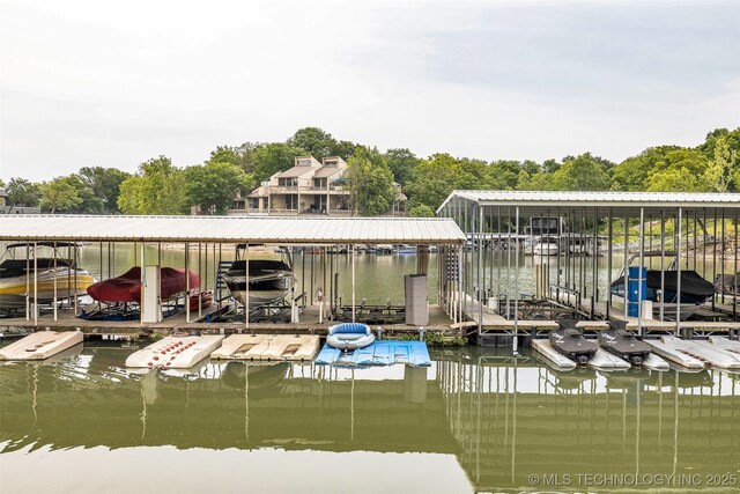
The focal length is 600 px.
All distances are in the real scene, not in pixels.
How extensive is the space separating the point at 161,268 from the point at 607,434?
471 inches

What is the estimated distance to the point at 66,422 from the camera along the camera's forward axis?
981 centimetres

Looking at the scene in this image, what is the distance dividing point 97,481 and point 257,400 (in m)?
3.74

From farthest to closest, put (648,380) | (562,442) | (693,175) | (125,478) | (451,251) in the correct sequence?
(693,175), (451,251), (648,380), (562,442), (125,478)

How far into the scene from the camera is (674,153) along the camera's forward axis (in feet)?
209

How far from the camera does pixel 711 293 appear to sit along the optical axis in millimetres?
16109

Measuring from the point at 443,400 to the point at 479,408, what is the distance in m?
0.73

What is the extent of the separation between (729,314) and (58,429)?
55.1 ft

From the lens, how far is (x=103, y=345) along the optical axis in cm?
1520

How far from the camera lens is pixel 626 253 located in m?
15.8

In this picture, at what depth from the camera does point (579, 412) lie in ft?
35.2

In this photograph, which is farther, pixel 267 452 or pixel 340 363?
pixel 340 363

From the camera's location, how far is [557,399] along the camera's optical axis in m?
11.4

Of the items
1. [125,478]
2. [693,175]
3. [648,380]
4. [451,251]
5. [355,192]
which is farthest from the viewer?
[355,192]

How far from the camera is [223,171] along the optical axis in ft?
238

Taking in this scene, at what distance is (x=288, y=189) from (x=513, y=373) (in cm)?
5924

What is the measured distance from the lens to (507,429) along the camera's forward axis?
1002 cm

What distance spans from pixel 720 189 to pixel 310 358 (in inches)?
1843

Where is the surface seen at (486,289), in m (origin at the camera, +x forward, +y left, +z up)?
(23.67, -4.58, -1.68)

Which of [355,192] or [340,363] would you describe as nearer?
[340,363]

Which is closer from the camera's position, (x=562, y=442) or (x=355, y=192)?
(x=562, y=442)

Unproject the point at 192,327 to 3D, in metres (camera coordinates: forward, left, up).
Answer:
(15.09, 4.46, -2.03)

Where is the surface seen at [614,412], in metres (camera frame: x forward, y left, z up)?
(10.73, -4.37, -2.95)
